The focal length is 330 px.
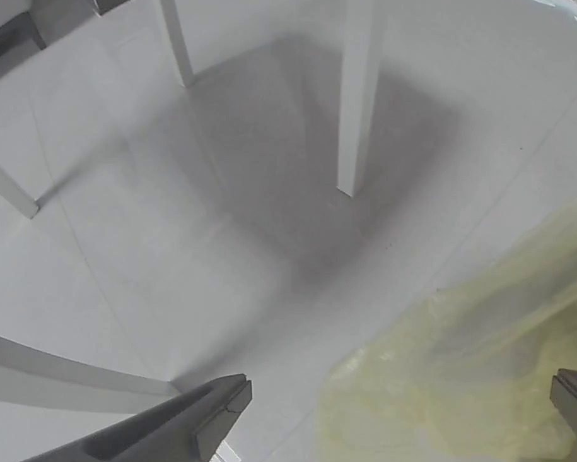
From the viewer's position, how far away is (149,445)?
0.205 feet

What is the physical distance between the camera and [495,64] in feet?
1.80

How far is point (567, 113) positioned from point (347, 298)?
1.914 feet

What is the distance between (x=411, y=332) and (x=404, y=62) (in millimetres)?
504

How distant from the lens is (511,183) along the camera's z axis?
0.41m

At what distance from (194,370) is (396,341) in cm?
22.2

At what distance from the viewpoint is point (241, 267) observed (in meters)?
0.40

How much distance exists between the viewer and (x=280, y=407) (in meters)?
0.32

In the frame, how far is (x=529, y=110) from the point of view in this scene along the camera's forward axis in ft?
1.57

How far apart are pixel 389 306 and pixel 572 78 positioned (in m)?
0.72

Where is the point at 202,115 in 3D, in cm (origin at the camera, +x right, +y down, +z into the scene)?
(-14.7, -18.5, 53.1)

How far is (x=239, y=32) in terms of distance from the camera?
646mm

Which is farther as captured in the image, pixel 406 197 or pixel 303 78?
pixel 303 78

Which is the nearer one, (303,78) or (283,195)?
(283,195)

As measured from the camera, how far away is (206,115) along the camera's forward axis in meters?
0.53

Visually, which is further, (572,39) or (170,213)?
(572,39)

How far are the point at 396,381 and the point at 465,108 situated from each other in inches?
18.11

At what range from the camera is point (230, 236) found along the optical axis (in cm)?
41.9

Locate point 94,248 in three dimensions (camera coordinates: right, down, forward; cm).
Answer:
(-26.6, 2.5, 43.8)

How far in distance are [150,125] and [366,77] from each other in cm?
40.4

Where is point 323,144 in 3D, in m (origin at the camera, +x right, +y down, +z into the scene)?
(0.049, -0.126, 0.472)

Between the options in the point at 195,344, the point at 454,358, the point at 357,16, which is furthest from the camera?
the point at 195,344

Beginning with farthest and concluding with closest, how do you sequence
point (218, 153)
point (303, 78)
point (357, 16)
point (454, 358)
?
point (303, 78), point (218, 153), point (454, 358), point (357, 16)
